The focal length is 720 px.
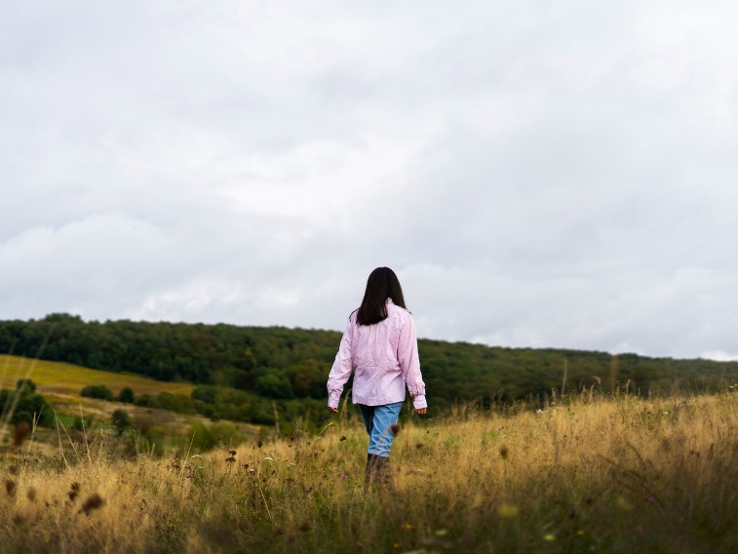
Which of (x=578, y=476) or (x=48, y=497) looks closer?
(x=578, y=476)

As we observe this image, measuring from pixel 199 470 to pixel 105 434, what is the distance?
2.26m

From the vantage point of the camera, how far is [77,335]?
5186 centimetres

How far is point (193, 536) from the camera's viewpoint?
16.9ft

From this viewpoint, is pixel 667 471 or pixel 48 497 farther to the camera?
pixel 48 497

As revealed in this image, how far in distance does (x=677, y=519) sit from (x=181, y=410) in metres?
11.9

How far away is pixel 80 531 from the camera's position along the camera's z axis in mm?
5697

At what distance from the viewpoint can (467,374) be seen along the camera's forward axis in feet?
132

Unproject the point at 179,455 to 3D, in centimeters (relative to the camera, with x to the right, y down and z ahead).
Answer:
(-232, 220, 889)

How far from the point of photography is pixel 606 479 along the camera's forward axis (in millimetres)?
5031

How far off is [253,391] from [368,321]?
39.8 metres

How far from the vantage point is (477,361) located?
153ft

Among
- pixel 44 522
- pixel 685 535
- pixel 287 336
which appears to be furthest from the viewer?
pixel 287 336

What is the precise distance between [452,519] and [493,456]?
2.79m

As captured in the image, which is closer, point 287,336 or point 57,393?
point 57,393

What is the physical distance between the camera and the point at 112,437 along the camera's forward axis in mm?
9612

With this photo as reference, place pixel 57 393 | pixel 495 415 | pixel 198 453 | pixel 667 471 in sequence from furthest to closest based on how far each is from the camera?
pixel 57 393 → pixel 495 415 → pixel 198 453 → pixel 667 471

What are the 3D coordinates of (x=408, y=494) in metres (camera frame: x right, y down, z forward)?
(0.27, 1.48, 4.89)

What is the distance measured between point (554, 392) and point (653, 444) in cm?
534

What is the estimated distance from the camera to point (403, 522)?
4.37 m

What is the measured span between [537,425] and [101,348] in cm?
4950

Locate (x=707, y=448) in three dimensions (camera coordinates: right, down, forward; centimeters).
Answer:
(264, 134, 560)

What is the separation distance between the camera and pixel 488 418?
512 inches
